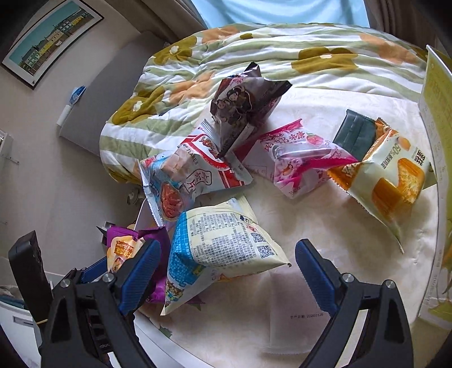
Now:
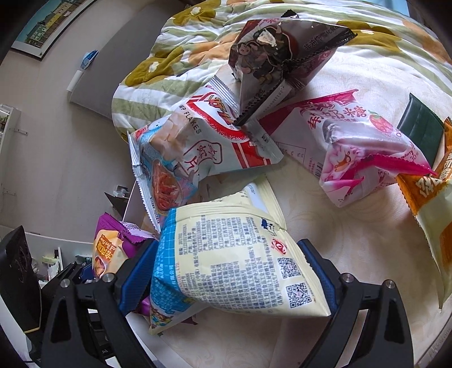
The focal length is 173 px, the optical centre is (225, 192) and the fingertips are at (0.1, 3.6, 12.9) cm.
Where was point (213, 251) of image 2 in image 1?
[212, 231]
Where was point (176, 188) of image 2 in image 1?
[180, 201]
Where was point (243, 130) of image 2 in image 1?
[225, 162]
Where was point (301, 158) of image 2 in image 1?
[264, 173]
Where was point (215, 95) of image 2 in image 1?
[206, 137]
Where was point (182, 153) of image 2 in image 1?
[185, 177]
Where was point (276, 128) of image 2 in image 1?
[245, 156]
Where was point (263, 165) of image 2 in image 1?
[239, 185]
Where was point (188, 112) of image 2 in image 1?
[189, 149]
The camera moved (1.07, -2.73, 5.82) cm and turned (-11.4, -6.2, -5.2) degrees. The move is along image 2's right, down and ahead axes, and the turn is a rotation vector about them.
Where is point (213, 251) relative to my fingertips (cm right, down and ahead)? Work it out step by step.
Same point in image 1: (212, 231)
Lens distortion: small
With the camera's turn undone = (212, 231) rotated by (11.4, 6.2, 5.2) degrees = (229, 195)
Disparity in y = 195 − 251 = -56 px
Pixels from centre = 195 − 192 = 3 px
Depth = (focal length × move down − pixels from centre × move ahead) ÷ disparity = (173 × (-2.73) − 3 × 5.82) ÷ (-56) = (-472.29 − 17.46) ÷ (-56) = -489.75 ÷ (-56) = 8.7 cm
Right of the camera = (x − centre x) × depth ÷ focal length = (213 − 225) × 8.7 ÷ 173 = -0.6 cm
Down from the camera = (y − centre y) × depth ÷ focal length = (251 − 192) × 8.7 ÷ 173 = 3.0 cm
Offset = (right, down, depth) − fingertips = (-0.6, 3.0, 8.7) − (0.1, 3.6, 12.9) = (-0.7, -0.6, -4.2) cm
Would closing now pinch that exact spot? maybe
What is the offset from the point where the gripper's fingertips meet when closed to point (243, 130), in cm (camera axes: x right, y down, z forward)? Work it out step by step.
Same point in image 1: (225, 162)
Lens distortion: small
With the camera's turn undone = (225, 162) rotated by (11.4, 6.2, 5.2) degrees = (249, 125)
Disparity in x = 249 − 243 = 6 px, too small to triangulate
Depth ≈ 13.0 cm
Right of the camera ≈ 1.4 cm
Down from the camera ≈ -4.9 cm
Offset = (right, down, depth) − fingertips = (1.4, -4.9, 13.0) − (0.1, 3.6, 12.9) = (1.3, -8.5, 0.1) cm
Would closing now pinch that exact spot? no
